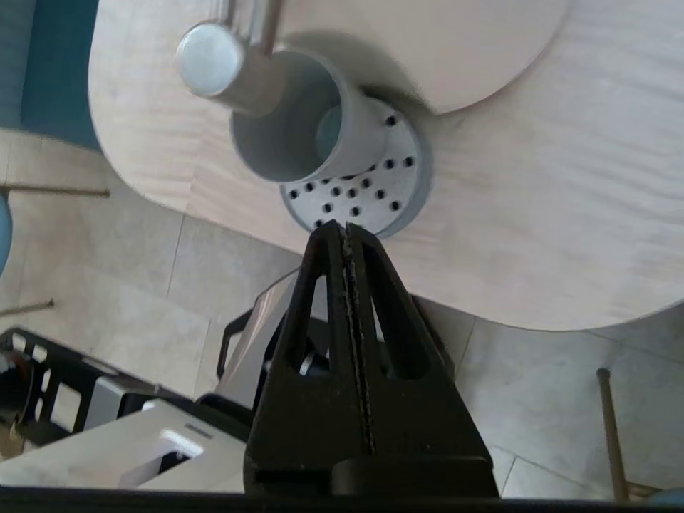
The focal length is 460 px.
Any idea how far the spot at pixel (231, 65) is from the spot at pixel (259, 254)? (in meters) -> 1.220 m
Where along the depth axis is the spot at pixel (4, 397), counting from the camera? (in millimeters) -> 621 mm
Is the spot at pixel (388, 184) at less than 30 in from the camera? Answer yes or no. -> yes
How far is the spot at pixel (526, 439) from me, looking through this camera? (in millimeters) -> 1077 mm
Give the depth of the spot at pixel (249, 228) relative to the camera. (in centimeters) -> 45.1 cm
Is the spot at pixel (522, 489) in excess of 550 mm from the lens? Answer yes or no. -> yes
